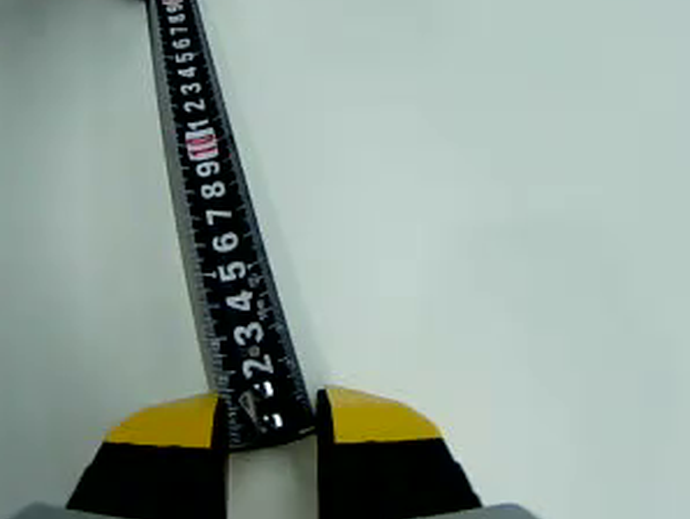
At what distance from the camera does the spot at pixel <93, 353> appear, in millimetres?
144 mm
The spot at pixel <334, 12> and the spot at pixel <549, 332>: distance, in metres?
0.170 m
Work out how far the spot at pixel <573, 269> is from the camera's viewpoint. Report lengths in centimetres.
15.9 cm
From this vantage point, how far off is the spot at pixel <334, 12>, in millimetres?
212 mm
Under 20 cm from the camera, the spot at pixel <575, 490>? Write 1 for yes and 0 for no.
1
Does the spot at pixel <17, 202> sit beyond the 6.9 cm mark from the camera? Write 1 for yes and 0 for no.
1
